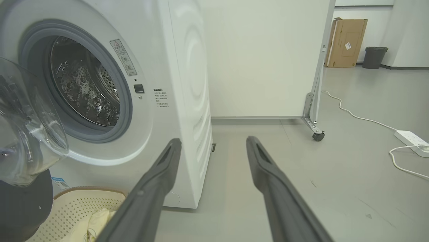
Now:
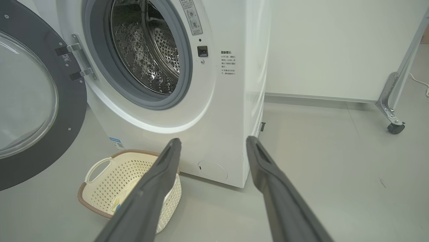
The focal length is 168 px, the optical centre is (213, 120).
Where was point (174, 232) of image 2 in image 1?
out of view
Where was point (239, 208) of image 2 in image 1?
[192, 229]
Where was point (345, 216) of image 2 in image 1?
hidden
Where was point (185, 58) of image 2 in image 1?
[124, 95]
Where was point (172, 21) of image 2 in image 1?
[109, 64]
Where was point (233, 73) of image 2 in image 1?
[167, 106]
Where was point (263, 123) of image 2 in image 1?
[214, 144]
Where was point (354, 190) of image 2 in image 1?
hidden
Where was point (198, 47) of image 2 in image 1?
[134, 85]
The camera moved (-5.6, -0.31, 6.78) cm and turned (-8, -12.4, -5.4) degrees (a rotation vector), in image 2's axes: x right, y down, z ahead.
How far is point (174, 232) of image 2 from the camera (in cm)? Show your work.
In image 1: out of view, so can't triangulate
Depth by eye: about 49.2 cm
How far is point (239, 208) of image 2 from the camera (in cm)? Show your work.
In image 1: (192, 229)
Lens distortion: small
With the camera's turn undone = (192, 229) rotated by (8, 12.4, 5.4) degrees = (220, 197)
Shift in x = 220 - 239 = -19 px
Pixels from centre = 220 - 213 = 7 px
Depth = (focal length * move right - pixels from centre * move ahead) / shift = (168 * (-5.6) - 7 * 6.78) / (-19) = (-940.8 - 47.46) / (-19) = -988.26 / (-19) = 52.0 cm
